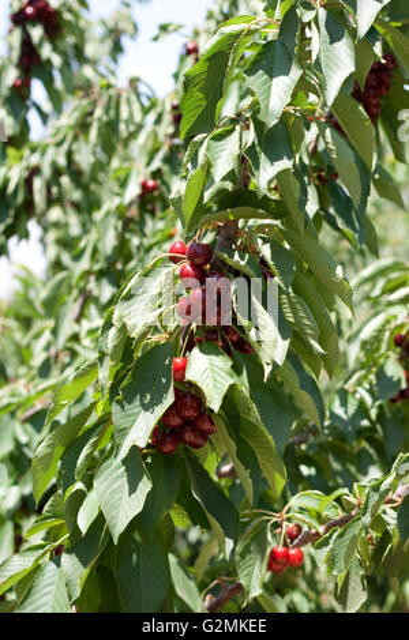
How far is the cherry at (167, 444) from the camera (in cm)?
159.5
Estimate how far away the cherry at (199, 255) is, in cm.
157.7
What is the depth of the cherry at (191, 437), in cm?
158.6
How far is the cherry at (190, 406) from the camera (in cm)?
156.5
